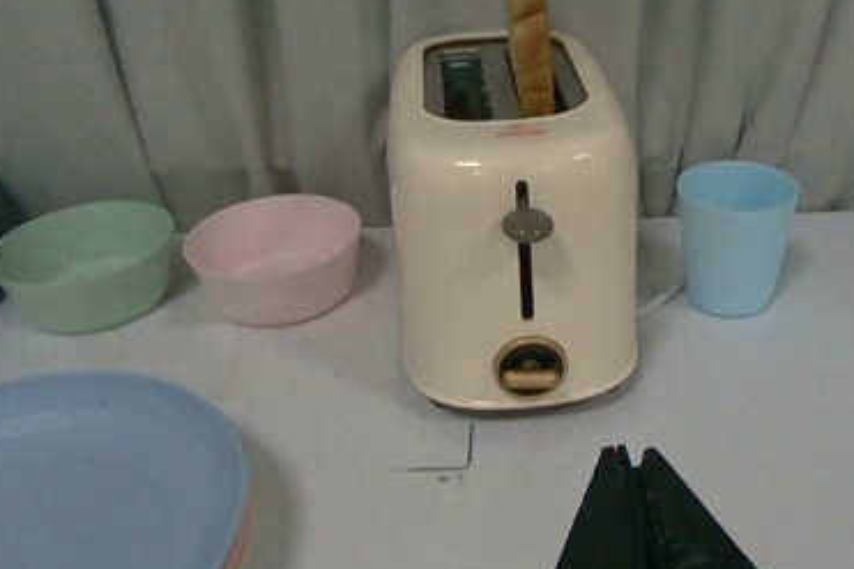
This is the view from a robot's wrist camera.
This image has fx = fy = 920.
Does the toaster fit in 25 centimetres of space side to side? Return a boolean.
True
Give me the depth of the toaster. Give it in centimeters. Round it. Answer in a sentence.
Measured from the camera, the toaster is 44 centimetres away.
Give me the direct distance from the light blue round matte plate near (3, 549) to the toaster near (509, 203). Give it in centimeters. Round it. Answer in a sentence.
The 3D distance between the light blue round matte plate near (3, 549) and the toaster near (509, 203) comes to 29 centimetres.
